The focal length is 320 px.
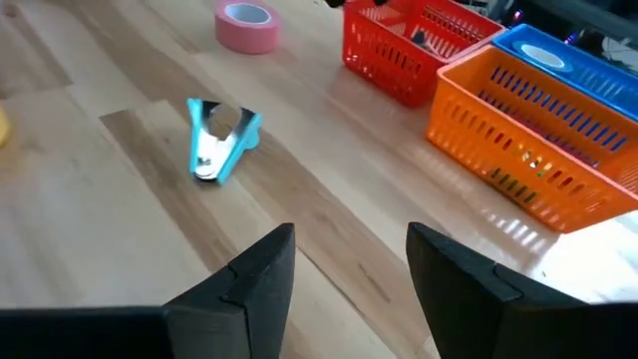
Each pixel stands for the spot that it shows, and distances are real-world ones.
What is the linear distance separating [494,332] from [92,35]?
341 mm

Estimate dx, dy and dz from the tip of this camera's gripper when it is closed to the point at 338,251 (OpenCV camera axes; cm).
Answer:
(-0.3, 2.3, 7.4)

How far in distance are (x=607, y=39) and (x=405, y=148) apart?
10.180 feet

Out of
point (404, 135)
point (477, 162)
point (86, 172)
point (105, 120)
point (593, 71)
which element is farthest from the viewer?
point (593, 71)

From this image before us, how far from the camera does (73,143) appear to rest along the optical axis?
0.192 m

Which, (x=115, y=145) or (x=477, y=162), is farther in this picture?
(x=477, y=162)

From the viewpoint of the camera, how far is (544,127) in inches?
11.31

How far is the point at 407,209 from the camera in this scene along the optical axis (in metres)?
0.216

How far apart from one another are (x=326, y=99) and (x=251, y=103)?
65 mm

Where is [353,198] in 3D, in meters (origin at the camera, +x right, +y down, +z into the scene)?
(0.018, 0.013, 0.212)

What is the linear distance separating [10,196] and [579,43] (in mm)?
3238

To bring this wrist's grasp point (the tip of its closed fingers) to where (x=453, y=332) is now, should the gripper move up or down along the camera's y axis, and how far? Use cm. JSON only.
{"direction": "down", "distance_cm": 1.8}

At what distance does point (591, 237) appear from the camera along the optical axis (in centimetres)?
23.7

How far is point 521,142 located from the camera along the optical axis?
0.697 feet

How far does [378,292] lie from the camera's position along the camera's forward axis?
0.172 m

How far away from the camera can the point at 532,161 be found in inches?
8.44

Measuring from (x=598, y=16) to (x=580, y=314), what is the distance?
3.029 metres

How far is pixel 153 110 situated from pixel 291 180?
0.112m

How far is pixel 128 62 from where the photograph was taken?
255 millimetres

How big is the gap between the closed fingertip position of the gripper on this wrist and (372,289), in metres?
0.077

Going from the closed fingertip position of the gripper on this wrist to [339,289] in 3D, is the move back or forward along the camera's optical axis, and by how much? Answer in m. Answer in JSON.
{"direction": "forward", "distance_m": 0.059}

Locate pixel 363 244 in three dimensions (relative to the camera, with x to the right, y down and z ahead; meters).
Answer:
(0.022, 0.038, 0.190)

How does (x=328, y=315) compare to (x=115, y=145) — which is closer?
(x=328, y=315)

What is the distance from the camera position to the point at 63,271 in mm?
145

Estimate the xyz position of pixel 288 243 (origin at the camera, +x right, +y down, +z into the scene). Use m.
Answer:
(-0.010, 0.018, 0.091)

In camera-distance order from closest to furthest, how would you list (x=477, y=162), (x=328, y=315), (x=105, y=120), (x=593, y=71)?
(x=328, y=315) < (x=105, y=120) < (x=477, y=162) < (x=593, y=71)

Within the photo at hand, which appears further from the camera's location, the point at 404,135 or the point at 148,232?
the point at 404,135
